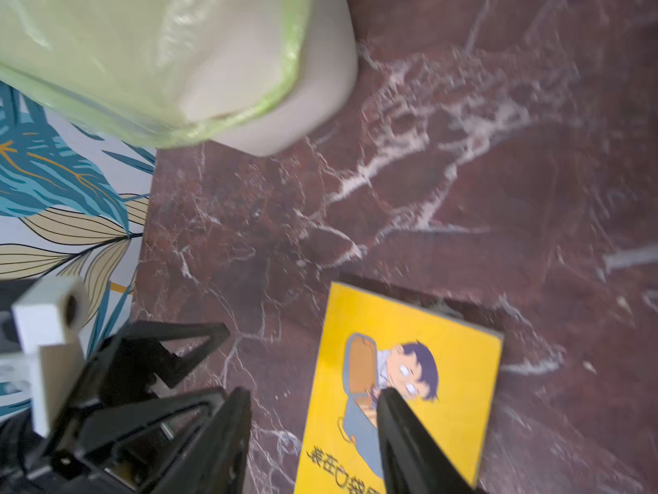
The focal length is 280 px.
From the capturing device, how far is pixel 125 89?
0.626 ft

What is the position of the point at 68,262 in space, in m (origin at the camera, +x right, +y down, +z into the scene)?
(-0.560, 0.031, 0.559)

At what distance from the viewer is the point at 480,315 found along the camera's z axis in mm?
215

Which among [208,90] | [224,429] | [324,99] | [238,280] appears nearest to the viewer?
[224,429]

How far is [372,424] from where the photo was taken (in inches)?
9.32

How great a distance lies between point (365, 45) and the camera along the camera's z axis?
296mm

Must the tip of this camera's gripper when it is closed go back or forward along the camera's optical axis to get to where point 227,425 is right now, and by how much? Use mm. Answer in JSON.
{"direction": "back", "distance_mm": 21}

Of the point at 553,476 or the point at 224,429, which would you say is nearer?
the point at 224,429

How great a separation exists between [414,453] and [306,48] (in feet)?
0.816

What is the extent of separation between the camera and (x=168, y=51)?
173mm

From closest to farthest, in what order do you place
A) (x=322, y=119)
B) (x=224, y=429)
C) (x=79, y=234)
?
(x=224, y=429), (x=322, y=119), (x=79, y=234)

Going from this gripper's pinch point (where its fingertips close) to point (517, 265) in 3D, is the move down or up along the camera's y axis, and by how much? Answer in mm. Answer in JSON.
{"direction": "up", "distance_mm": 37}

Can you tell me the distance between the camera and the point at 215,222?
0.437 m

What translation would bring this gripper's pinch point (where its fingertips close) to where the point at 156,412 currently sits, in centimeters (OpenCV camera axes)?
(-10.3, 4.7, 7.2)

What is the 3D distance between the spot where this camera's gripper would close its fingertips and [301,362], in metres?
0.226

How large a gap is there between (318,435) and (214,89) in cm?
30.7

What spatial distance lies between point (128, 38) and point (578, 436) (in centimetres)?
35.4

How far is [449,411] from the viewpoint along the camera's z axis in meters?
0.201

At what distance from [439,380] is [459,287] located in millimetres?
67

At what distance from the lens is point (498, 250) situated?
0.695 ft

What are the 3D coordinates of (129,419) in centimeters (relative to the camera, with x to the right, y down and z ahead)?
(-12.2, 9.8, 16.3)

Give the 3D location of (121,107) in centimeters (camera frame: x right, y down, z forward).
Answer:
(-16.7, -10.4, 21.1)

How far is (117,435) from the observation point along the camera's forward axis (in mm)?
156

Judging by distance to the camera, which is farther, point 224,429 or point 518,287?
point 518,287

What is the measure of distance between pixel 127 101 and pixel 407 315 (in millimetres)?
269

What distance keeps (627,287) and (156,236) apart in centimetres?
67.0

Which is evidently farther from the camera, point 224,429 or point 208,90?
point 208,90
